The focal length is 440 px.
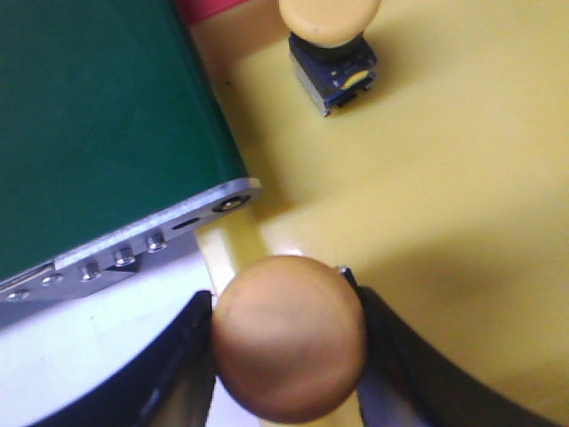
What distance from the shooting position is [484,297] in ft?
0.691

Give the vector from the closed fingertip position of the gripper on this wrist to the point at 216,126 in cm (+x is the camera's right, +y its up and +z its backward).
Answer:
(-2.9, 6.2, -5.5)

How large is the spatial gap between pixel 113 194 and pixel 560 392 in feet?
0.697

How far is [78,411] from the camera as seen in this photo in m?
0.065

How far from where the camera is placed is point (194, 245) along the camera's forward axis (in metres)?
0.232

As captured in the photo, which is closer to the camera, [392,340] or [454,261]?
[392,340]

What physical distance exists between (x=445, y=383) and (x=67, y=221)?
147 mm

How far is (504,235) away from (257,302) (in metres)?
0.161

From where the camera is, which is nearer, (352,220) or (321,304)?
(321,304)

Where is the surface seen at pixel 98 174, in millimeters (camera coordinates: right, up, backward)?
(-71, 11, -170)

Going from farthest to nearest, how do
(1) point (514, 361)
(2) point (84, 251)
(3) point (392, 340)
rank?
(1) point (514, 361)
(2) point (84, 251)
(3) point (392, 340)

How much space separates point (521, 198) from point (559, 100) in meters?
0.054

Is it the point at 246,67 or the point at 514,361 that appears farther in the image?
the point at 246,67

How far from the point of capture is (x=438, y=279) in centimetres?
21.4

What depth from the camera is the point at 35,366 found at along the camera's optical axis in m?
0.232

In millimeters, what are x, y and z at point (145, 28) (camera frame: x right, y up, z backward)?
(-56, 71, -179)

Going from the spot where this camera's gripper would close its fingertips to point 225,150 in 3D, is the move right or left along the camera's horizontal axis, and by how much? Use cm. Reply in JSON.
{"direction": "left", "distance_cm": 2.5}

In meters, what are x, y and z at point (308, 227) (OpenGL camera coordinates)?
(0.014, -0.012, -0.226)

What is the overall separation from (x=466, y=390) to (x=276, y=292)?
1.71 inches

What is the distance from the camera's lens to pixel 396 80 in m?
0.234

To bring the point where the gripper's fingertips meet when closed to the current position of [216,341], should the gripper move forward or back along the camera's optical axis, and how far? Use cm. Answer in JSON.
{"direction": "back", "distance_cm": 1.7}

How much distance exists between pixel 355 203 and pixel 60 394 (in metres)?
0.181

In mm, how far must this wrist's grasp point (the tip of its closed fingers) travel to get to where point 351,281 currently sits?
69

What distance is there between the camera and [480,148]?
0.728 feet

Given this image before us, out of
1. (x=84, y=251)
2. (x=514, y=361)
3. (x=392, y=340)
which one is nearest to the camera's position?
(x=392, y=340)

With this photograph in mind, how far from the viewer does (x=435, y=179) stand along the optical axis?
22.2 centimetres

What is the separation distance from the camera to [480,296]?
0.692ft
